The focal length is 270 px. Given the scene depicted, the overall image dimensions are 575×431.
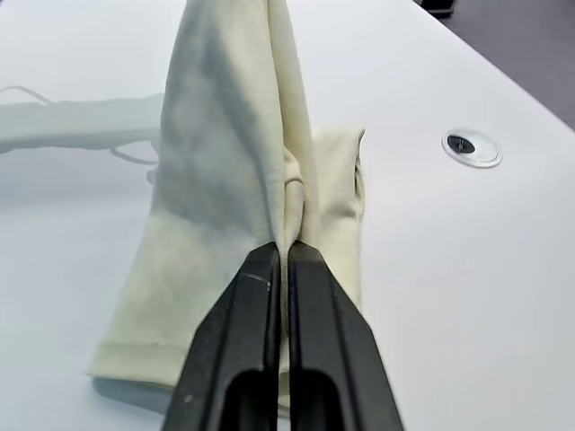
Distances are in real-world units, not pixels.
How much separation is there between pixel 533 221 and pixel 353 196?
15.6 centimetres

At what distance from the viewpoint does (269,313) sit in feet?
0.211

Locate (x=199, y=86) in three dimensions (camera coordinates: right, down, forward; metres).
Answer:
(-0.042, -0.069, 0.130)

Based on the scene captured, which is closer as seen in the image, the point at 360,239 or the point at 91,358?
the point at 91,358

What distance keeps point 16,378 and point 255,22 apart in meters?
0.210

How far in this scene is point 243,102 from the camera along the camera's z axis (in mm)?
105

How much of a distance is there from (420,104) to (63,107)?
380mm

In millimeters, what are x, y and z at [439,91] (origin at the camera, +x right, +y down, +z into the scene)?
(183, -168, 328)

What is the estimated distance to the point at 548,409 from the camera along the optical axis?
0.497 feet

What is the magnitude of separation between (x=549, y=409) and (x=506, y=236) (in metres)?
0.120

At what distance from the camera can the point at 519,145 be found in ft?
0.921

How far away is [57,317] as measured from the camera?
161 millimetres

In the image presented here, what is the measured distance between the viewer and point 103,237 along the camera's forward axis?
0.192m

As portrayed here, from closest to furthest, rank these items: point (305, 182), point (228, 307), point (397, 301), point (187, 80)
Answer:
point (228, 307)
point (305, 182)
point (187, 80)
point (397, 301)

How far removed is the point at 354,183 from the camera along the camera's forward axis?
0.215 m

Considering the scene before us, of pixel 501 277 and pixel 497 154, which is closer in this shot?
pixel 501 277

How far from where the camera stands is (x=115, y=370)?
0.144 meters

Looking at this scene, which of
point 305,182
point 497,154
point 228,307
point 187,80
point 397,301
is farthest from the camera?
point 497,154

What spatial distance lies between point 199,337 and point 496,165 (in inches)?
12.21

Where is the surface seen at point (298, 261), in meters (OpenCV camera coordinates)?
(0.003, 0.009, 0.077)

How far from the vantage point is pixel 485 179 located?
0.823 ft

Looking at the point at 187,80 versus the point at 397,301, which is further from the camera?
the point at 397,301

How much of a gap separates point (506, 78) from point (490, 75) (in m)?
0.022
